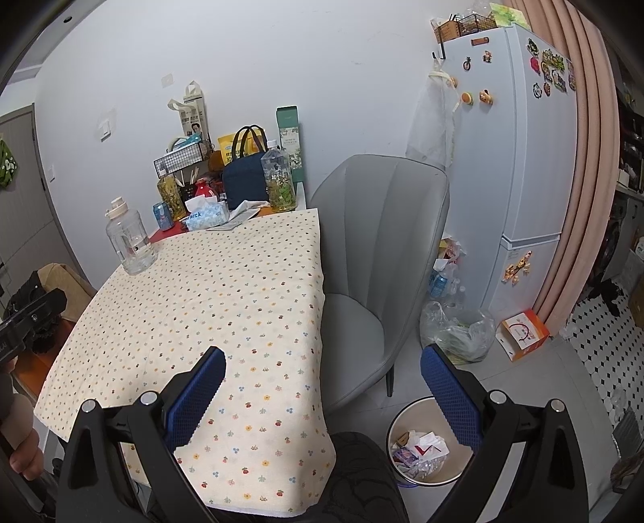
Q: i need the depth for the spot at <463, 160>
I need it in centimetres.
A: Approximately 89.2cm.
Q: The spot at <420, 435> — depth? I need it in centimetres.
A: The spot at <420, 435> sits about 62.3cm away.
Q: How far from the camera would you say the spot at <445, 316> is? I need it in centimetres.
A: About 94.6cm.
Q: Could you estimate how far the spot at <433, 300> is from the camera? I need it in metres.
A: About 1.070m.
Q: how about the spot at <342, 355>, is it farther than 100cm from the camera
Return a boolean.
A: false
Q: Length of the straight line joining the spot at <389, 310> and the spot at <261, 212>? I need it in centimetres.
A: That's roughly 51.6cm.
